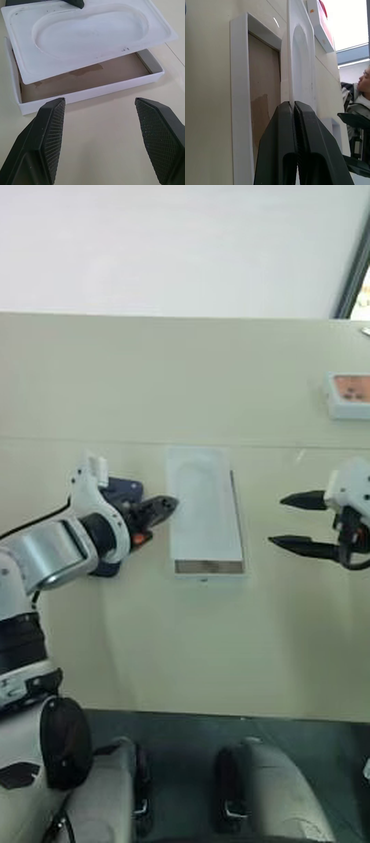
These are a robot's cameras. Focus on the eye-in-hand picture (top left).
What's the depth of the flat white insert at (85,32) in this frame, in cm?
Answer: 17.4 cm
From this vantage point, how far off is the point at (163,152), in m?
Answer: 0.068 m
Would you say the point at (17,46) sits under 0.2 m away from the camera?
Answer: yes
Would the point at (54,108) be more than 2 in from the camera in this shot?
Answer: yes
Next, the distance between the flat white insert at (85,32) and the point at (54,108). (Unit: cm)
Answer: 12.6 cm
